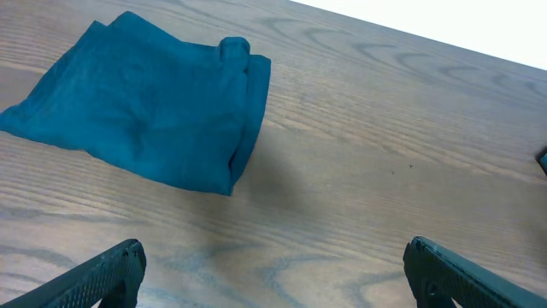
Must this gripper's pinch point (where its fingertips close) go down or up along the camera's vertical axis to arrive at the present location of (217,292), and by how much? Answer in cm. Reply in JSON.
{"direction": "down", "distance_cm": 12.3}

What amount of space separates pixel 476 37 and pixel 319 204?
0.578m

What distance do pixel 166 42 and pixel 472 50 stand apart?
2.259 feet

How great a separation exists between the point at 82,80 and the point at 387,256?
1.539 ft

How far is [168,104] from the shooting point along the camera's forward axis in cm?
39.6

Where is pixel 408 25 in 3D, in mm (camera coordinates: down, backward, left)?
(-298, -632, -306)

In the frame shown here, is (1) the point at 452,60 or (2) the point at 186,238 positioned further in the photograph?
(1) the point at 452,60

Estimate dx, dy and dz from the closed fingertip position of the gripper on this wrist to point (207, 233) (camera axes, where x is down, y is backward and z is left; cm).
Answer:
(6.4, -24.9, 8.3)

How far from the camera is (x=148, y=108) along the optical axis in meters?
0.381

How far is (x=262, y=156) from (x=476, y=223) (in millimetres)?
348

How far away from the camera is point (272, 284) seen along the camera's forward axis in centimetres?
33.0

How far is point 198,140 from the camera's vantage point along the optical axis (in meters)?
0.366

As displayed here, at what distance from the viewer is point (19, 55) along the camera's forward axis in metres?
0.421

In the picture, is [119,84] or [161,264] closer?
[161,264]

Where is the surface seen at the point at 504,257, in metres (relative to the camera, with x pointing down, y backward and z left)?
(0.153, -0.407, -0.341)

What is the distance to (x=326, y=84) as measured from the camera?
0.511m

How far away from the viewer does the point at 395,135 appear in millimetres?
482

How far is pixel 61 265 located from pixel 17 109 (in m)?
0.211

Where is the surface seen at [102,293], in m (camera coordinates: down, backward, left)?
(0.037, -0.073, 0.046)

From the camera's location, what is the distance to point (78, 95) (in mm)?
350

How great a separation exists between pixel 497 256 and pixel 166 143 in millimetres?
502

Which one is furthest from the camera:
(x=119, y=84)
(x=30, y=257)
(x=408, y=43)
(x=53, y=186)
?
(x=408, y=43)

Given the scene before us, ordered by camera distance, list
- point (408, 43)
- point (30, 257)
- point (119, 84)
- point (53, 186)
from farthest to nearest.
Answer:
point (408, 43), point (119, 84), point (53, 186), point (30, 257)

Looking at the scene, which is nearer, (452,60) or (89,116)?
(89,116)

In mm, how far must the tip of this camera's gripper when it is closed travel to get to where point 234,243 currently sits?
266

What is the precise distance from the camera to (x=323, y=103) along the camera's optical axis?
1.599 feet

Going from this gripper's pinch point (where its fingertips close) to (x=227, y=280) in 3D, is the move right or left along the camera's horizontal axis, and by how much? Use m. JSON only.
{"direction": "left", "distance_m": 0.054}
